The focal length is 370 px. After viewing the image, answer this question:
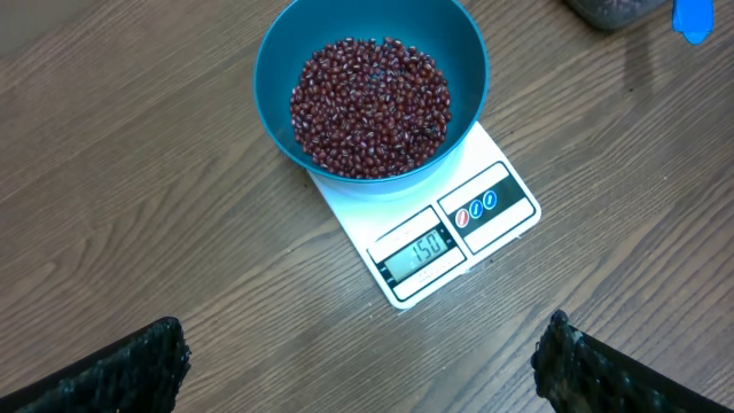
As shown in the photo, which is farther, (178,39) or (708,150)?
(178,39)

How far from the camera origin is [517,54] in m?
0.371

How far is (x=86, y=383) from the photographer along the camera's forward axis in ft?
0.208

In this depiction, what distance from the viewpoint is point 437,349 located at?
312 mm

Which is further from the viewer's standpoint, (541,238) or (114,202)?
(114,202)

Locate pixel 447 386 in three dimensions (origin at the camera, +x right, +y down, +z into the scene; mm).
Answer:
(65, 147, 305)

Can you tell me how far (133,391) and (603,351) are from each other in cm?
9.7

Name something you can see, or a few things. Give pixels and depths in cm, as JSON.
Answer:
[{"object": "white scale", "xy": [487, 207], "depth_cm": 32.0}]

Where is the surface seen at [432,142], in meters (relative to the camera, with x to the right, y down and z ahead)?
(0.053, -0.053, 0.306)

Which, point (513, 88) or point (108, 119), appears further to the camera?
point (108, 119)

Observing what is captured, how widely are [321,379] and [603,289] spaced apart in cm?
25.1

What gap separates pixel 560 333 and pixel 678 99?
381mm

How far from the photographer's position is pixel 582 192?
1.097 ft

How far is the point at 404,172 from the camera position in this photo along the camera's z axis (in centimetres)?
30.1

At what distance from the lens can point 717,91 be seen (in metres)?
0.347

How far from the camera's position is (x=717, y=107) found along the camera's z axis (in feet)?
1.127

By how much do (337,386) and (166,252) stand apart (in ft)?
0.655

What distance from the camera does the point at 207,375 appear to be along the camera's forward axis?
0.320 metres
